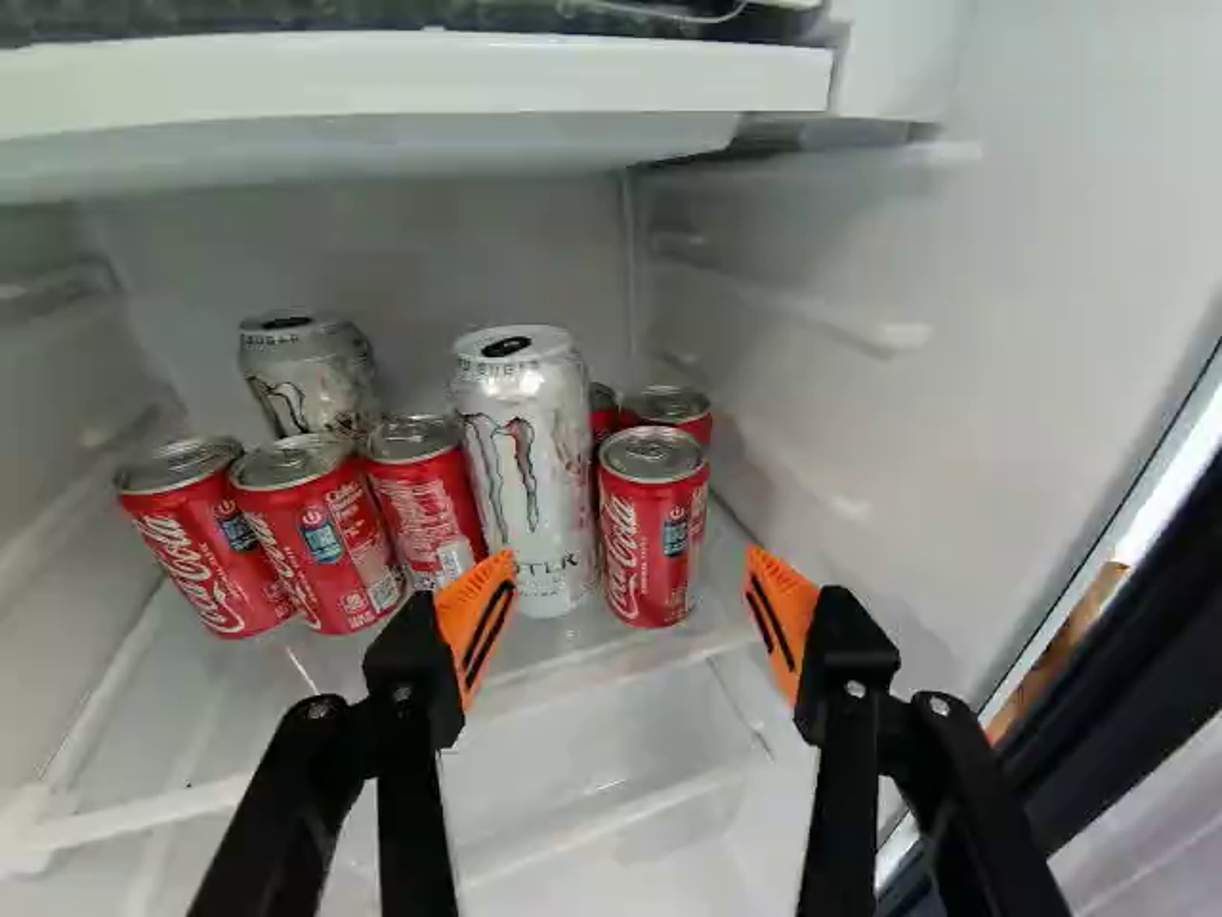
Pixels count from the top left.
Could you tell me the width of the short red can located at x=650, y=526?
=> 5.3 centimetres
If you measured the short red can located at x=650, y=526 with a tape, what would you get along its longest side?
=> 11.3 centimetres
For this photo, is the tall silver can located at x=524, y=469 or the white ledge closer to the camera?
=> The white ledge
